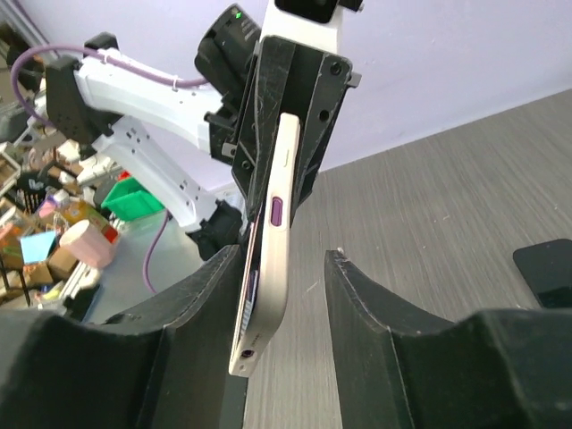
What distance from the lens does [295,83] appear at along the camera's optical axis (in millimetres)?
243

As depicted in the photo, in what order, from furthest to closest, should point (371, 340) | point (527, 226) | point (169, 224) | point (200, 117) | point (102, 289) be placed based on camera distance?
1. point (169, 224)
2. point (102, 289)
3. point (527, 226)
4. point (200, 117)
5. point (371, 340)

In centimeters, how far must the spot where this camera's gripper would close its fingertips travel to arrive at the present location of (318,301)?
42.0

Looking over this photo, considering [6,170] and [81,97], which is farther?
[6,170]

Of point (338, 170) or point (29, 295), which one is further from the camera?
point (29, 295)

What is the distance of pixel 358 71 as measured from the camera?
2.369ft

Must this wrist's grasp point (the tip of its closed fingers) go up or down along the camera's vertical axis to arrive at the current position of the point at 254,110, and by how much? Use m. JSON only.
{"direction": "up", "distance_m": 0.093}

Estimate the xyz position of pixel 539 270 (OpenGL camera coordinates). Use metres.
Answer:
(0.316, -0.070, -0.433)

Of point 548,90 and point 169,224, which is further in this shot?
point 169,224

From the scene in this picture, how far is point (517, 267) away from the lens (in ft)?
1.490

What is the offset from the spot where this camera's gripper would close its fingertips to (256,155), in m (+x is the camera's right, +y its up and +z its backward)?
(-0.019, 0.059, -0.099)

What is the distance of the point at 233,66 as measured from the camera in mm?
324

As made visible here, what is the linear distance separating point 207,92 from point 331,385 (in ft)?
1.277

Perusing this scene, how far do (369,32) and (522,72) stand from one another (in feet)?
1.081

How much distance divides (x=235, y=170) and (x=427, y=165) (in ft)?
1.683

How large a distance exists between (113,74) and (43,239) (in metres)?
2.947

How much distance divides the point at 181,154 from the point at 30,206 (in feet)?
10.592

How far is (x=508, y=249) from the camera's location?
18.83 inches

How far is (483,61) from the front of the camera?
2.285ft

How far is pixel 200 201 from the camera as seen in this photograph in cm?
55.8

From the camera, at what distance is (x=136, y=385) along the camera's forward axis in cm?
5.6

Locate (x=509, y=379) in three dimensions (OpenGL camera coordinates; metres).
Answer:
(0.020, -0.015, -0.032)

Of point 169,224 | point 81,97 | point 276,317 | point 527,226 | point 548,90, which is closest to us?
point 276,317

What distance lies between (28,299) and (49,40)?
2.510m

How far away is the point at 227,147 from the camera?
0.379 metres

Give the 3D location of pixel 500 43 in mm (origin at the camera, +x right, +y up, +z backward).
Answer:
(416, 333, -674)

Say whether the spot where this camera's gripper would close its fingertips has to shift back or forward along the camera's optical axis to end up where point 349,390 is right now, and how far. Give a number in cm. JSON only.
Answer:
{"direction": "back", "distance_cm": 5.7}
